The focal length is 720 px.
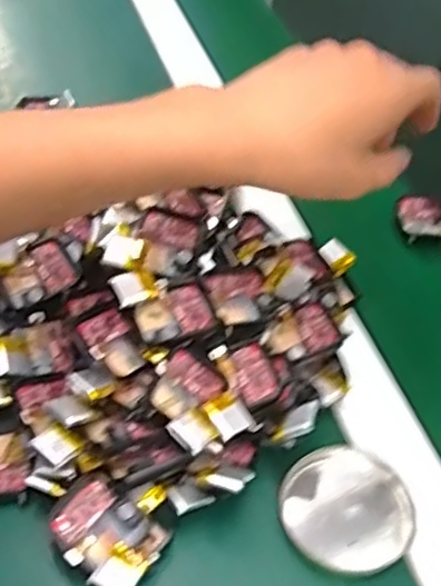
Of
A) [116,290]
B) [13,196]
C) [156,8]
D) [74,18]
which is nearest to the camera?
[13,196]

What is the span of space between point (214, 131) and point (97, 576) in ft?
0.669

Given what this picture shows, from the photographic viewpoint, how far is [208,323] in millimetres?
369

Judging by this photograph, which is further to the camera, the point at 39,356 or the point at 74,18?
the point at 74,18

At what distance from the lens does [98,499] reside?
33.5 cm

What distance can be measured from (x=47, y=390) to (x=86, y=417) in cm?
3.4

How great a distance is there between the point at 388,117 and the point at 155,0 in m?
0.665

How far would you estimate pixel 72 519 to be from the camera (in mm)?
332

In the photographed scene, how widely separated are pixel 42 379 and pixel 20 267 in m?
0.069

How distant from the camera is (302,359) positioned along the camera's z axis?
39.0cm

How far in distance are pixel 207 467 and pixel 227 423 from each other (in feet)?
0.077

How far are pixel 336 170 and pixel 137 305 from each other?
12.2cm

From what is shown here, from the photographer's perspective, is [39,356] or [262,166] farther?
[39,356]

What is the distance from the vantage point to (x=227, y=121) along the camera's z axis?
0.327 metres

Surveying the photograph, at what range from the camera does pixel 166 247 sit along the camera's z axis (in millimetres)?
401

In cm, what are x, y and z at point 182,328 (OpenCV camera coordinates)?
(-2.0, 1.8, 36.7)

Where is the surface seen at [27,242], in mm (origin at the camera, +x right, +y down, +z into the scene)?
(-107, -28, 399)

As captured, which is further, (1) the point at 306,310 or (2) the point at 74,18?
(2) the point at 74,18

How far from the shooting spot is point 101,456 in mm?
331

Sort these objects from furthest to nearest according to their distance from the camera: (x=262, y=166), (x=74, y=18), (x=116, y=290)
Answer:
1. (x=74, y=18)
2. (x=116, y=290)
3. (x=262, y=166)

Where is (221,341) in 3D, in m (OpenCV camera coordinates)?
(0.000, 0.026, 0.383)

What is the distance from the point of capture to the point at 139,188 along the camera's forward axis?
0.315 meters

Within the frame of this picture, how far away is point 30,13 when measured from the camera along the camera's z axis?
74.1cm
